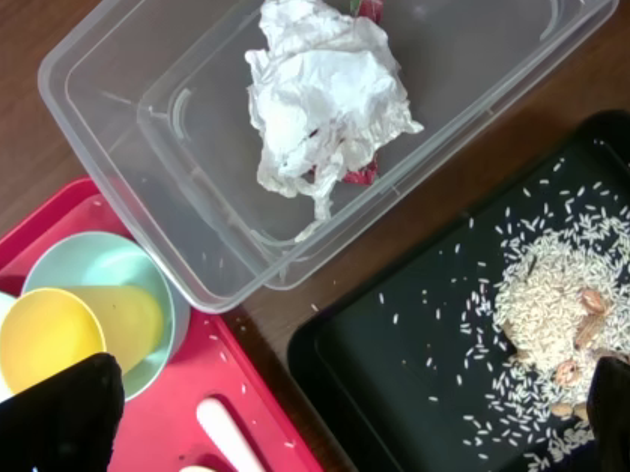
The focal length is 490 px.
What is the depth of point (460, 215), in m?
0.34
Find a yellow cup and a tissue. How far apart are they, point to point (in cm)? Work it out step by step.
Yellow cup: pixel (77, 322), depth ~ 32.7 cm
Tissue: pixel (327, 93), depth ~ 31.3 cm
Offset across the image ~ 22.7 cm
Depth offset = 32.7 - 31.3 = 1.4 cm
Straight-line distance = sqrt(offset across the image**2 + depth offset**2) = sqrt(22.7**2 + 1.4**2) = 22.7 cm
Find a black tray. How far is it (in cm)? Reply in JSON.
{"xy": [367, 381], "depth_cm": 35.0}
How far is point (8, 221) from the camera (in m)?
0.40
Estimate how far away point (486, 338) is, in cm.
33.8
